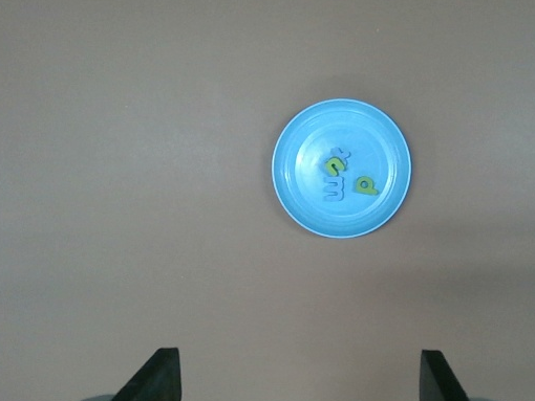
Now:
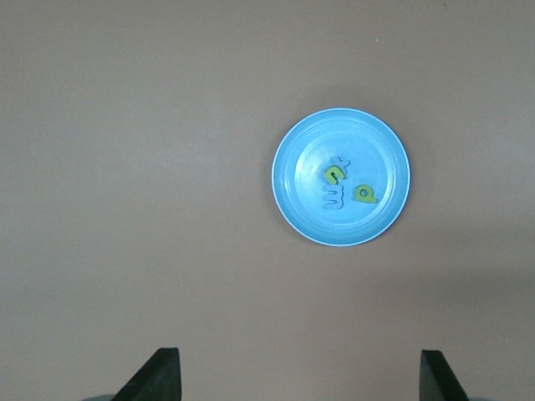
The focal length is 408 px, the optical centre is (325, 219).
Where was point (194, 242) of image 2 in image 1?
[194, 234]
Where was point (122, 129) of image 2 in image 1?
[121, 120]
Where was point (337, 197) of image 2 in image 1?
[337, 188]
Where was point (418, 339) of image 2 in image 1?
[418, 334]
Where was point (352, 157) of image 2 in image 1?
[353, 148]
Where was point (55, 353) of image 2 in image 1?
[55, 345]
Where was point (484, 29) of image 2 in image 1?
[486, 20]
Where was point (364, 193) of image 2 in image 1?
[365, 184]
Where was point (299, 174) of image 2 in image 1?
[299, 165]
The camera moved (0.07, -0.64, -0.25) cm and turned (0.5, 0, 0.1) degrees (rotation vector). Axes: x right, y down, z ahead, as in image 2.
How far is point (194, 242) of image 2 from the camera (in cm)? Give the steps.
Match in image 1: (194, 234)
Lens distortion: small
With the camera's turn undone = (194, 234) rotated by (-0.5, 0, -0.1) degrees = (194, 238)
Shift in y = 238 - 242 = -4 px, too small to triangulate
Depth ~ 62.2 cm
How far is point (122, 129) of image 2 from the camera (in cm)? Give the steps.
Match in image 1: (121, 120)
Lens distortion: small
With the camera's turn undone = (121, 120) rotated by (-0.5, 0, -0.1) degrees = (121, 124)
Shift in y = 124 - 129 = -5 px, too small to triangulate
Depth ~ 60.9 cm
